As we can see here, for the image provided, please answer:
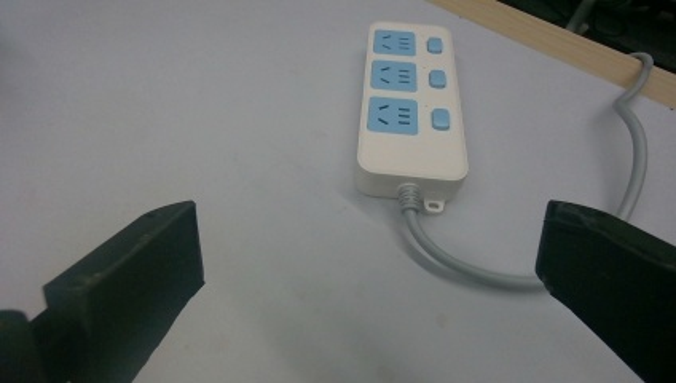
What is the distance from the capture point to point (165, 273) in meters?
0.07

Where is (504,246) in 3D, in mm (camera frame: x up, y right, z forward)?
(-35, 105, 218)

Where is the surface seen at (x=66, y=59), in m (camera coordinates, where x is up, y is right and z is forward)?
(0.120, -0.249, 0.316)

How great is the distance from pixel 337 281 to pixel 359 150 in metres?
0.08

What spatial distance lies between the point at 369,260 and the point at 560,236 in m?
0.14

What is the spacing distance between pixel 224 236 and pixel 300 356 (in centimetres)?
8.7

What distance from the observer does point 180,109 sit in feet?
0.93

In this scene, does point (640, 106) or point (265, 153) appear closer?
point (265, 153)

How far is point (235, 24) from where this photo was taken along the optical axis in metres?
0.35

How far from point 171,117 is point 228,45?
10.1 centimetres

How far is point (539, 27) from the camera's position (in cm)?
38.8

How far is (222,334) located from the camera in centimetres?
18.8

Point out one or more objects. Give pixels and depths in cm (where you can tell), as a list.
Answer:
- power strip (410, 109): 24.2 cm
- cord (455, 259)

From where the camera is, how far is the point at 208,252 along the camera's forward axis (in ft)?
0.70

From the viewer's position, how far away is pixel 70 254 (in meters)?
0.21

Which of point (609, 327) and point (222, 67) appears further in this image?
point (222, 67)

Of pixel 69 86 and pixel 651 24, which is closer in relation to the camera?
pixel 69 86

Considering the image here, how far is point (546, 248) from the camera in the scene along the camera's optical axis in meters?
0.09
